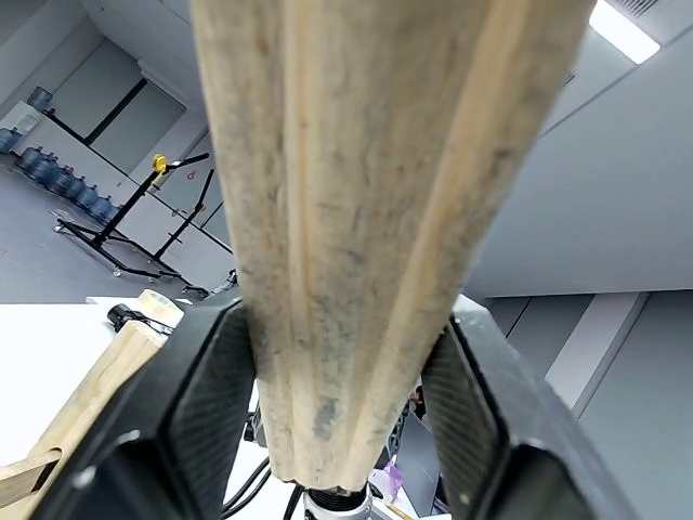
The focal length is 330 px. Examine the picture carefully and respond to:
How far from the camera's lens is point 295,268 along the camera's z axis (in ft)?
0.20

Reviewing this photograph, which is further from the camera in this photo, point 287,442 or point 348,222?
point 287,442

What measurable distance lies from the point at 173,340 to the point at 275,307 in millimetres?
20

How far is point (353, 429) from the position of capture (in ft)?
0.31

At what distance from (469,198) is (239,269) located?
0.04 metres

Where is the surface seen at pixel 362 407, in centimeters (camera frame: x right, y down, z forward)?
(0.4, 3.5, 8.9)

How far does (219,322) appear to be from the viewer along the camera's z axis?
70mm

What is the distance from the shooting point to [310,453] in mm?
105

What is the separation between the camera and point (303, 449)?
104mm

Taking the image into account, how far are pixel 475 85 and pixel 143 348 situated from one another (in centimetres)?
29.2

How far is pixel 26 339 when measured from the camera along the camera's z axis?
53.3cm

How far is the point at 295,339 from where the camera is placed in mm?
73

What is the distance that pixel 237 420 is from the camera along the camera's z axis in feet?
0.24

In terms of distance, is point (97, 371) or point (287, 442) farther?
point (97, 371)

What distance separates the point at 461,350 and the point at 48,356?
0.71 m

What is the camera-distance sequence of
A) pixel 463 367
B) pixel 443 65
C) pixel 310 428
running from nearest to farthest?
pixel 443 65, pixel 463 367, pixel 310 428

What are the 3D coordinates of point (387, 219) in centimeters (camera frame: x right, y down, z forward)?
(0.6, -1.0, 5.3)

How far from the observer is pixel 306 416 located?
0.09 meters

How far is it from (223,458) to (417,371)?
0.04 meters

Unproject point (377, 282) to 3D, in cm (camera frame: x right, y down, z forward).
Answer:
(0.6, 0.1, 6.1)

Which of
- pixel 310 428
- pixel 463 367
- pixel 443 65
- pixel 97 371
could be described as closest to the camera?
pixel 443 65

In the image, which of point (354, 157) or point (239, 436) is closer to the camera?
point (354, 157)
